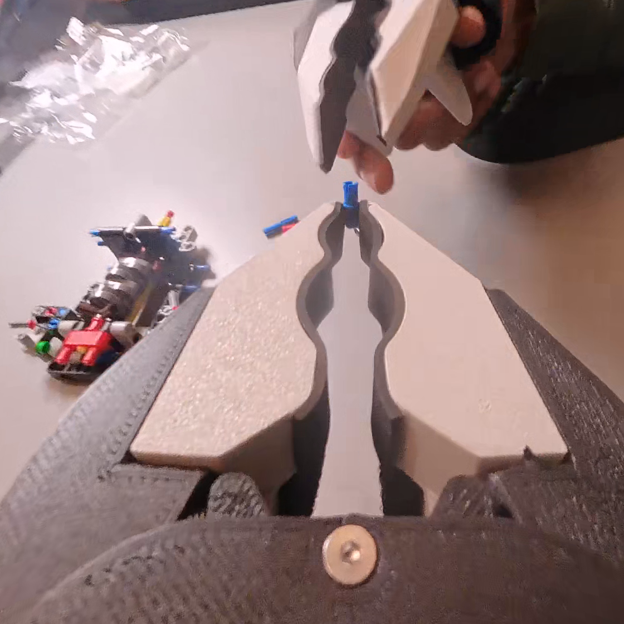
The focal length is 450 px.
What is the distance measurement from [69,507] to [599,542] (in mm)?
67

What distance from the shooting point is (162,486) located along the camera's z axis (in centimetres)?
6.7

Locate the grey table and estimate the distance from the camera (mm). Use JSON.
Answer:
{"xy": [542, 263], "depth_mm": 228}

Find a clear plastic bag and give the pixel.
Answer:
(90, 72)

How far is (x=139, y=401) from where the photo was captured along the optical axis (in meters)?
0.078

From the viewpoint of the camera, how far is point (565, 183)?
25.6cm

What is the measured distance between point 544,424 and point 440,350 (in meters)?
0.020

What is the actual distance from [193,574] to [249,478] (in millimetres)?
17

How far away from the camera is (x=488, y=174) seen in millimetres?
277

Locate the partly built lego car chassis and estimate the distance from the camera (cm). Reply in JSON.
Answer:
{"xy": [119, 297], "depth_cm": 25.3}

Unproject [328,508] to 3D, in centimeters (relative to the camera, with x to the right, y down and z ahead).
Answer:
(0.9, 7.5, 19.2)

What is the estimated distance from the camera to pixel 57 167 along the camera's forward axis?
0.419 metres

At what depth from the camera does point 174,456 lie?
7.0 centimetres

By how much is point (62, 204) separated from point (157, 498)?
1.239ft

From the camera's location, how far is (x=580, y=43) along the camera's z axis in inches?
9.12

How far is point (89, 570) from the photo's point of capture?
5.7cm

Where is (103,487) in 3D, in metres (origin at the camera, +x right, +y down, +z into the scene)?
(-0.027, 0.022, 0.067)

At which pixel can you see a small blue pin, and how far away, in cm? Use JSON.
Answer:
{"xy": [349, 193], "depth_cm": 13.9}
